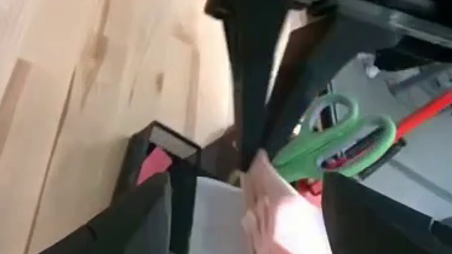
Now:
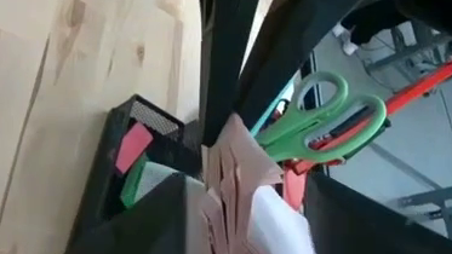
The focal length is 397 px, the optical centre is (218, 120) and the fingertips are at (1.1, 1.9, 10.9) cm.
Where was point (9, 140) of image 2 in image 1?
[39, 164]
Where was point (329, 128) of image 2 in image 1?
[340, 149]
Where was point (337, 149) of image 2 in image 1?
[350, 168]
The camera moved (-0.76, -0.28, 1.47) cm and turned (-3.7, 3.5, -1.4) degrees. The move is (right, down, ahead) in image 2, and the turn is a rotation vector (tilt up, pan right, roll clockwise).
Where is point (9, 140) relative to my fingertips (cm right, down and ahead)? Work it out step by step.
Same point in image 1: (39, 164)
Lens distortion: small
Corrected for the turn = (39, 164) rotated by (3.7, -3.5, 1.4) degrees = (9, 134)
Disparity in y = 134 - 140 = -6 px, too small to triangulate
Depth ≈ 26.2 cm
Right of the camera ≈ -14.0 cm
Down from the camera ≈ 1.4 cm
From the fingertips = (right, down, depth) - fingertips = (-14.0, 1.4, 26.2) - (1.1, 1.9, 10.9) = (-15.1, -0.5, 15.3) cm
Would closing now pinch that exact spot? no
